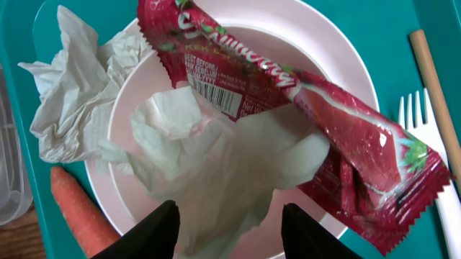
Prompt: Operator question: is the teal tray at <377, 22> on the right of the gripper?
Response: yes

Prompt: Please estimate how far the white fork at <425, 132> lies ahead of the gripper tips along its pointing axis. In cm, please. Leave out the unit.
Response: 6.5

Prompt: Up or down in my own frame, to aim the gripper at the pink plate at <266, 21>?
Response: up

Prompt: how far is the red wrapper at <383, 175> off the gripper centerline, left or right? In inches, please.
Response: right: 2.2

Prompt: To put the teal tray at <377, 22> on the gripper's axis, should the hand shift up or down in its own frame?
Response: up

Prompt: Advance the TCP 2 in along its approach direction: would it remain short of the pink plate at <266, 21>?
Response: yes

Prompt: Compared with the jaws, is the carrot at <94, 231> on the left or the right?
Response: left

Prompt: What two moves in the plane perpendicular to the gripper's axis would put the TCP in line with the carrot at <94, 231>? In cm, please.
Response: left: 9.0, then down: 5.6

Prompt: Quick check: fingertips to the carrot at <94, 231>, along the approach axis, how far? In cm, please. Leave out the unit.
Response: 3.8

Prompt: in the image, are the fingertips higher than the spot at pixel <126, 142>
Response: no

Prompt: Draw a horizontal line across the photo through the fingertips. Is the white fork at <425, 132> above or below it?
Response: above

